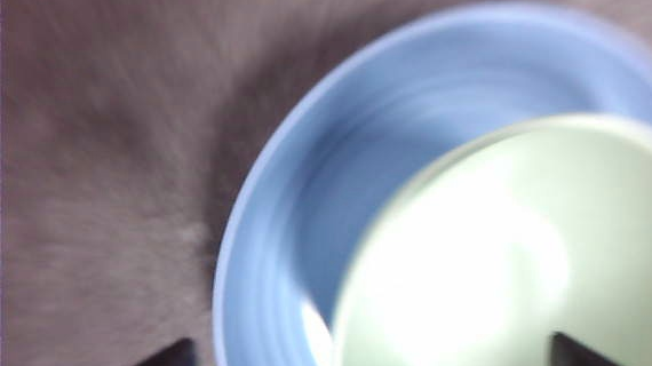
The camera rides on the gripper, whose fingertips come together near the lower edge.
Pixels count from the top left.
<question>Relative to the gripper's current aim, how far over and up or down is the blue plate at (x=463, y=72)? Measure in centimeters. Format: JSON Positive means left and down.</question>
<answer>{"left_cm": -3.0, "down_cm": -5.7}</answer>
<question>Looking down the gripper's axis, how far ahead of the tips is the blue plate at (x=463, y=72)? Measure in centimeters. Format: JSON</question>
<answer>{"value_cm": 8.0}</answer>
